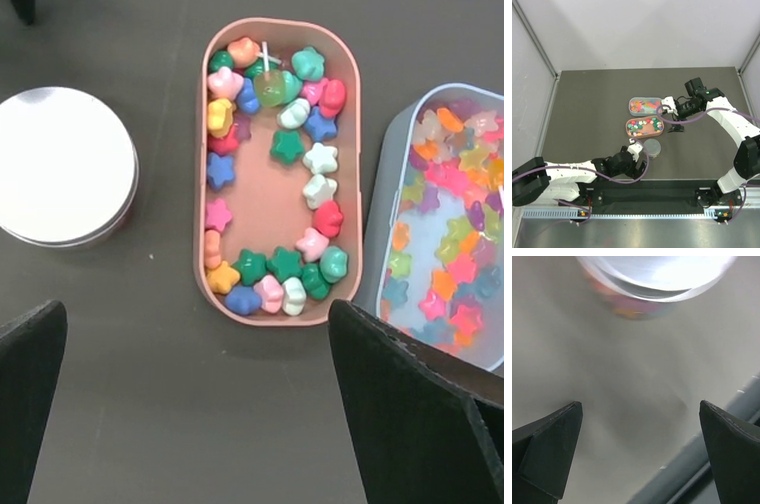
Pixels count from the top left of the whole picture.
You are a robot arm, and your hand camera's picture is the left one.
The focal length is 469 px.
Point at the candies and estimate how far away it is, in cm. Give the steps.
Pixel: (287, 264)
Edges: (267, 264), (301, 264)
Size in pixels = 301 − 267 = 34 px
Real size ≈ 2.2 cm
Depth = focal length × real size ÷ size in pixels = 469 × 2.2 ÷ 34 = 30.3 cm
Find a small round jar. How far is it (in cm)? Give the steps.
Pixel: (54, 167)
Edges: (55, 87), (55, 247)
Size in pixels = 247 − 87 = 160 px
Real size ≈ 8.3 cm
Depth = focal length × real size ÷ size in pixels = 469 × 8.3 ÷ 160 = 24.3 cm
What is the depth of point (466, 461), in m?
0.073
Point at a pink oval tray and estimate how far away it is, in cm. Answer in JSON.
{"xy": [280, 317], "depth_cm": 30.3}
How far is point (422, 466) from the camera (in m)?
0.087
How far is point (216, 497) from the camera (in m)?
0.306
